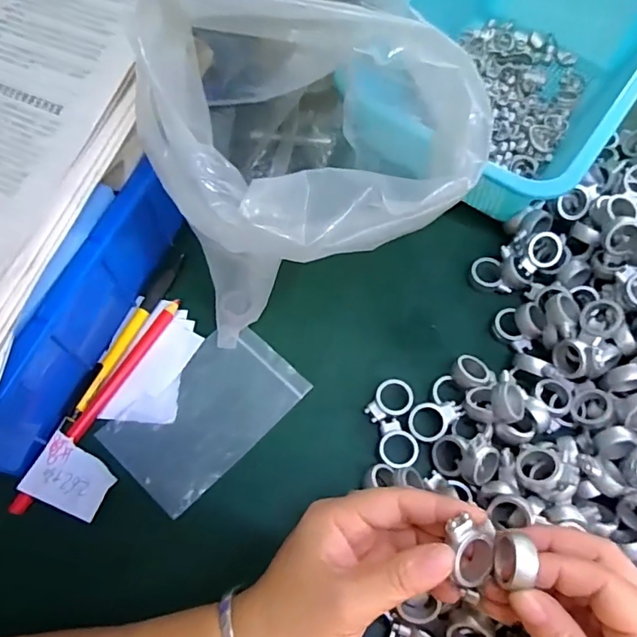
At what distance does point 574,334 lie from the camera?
34.6cm

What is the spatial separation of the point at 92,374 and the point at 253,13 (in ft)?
0.782

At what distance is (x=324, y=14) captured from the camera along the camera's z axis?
0.894 feet

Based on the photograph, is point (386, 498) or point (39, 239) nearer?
point (386, 498)

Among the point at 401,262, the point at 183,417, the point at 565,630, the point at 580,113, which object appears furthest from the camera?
the point at 580,113

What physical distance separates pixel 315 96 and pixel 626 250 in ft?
0.819

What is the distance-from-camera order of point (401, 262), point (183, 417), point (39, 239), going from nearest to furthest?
point (39, 239) < point (183, 417) < point (401, 262)

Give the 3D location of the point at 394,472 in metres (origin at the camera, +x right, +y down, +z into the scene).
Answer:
(0.049, 0.100, 0.319)

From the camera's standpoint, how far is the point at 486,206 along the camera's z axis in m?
0.408

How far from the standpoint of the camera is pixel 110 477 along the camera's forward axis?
1.070 feet

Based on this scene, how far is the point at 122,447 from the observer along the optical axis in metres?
0.338

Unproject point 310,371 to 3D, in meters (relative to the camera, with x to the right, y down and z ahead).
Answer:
(-0.005, 0.041, 0.366)

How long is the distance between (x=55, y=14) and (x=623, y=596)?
409 mm

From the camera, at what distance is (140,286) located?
388 mm

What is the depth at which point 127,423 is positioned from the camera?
348 mm

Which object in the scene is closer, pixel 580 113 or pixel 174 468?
pixel 174 468

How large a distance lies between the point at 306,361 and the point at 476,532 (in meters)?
0.177

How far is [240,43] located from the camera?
1.001 ft

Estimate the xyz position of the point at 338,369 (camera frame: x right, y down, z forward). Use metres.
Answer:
(0.015, 0.039, 0.368)

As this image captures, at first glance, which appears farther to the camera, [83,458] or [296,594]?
[83,458]

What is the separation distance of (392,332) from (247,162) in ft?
0.562

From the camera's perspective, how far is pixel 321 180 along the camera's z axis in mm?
273

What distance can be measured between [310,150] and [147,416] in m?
0.229
